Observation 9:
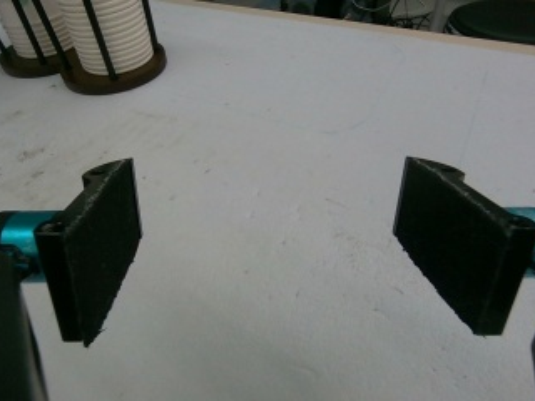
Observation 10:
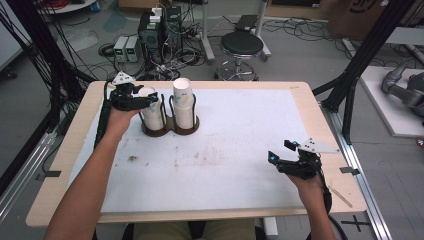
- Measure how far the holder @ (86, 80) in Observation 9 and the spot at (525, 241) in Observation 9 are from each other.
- ~359 millimeters
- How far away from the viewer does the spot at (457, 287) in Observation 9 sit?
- ~90 millimeters
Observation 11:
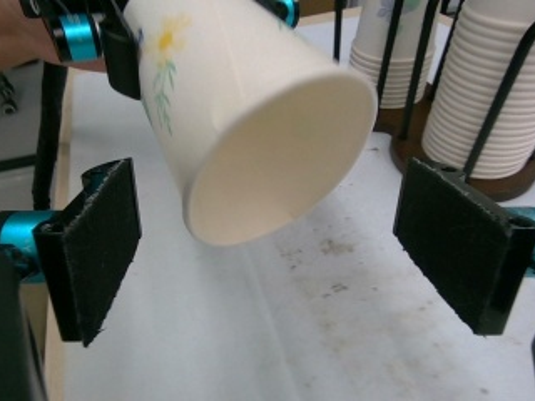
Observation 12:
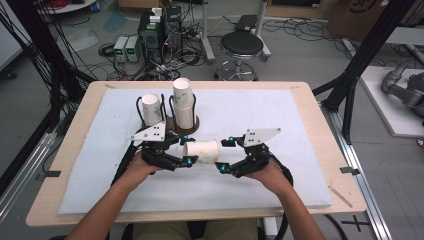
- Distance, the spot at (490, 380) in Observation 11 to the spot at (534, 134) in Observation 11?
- ~163 millimeters
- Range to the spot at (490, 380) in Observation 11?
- ~183 millimeters
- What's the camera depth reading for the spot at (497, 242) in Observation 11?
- ~77 millimeters
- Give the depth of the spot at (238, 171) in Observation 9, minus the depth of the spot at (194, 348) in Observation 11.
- 52 millimeters
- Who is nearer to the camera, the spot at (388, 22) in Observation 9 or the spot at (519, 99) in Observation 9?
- The spot at (519, 99) in Observation 9
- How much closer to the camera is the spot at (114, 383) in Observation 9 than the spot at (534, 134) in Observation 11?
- 101 millimeters
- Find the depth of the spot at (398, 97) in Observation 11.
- ~334 millimeters
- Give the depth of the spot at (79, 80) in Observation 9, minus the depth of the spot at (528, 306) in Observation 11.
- 120 millimeters
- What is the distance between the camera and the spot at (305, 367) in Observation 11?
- ~188 millimeters
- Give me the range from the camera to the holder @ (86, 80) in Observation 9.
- ~330 millimeters
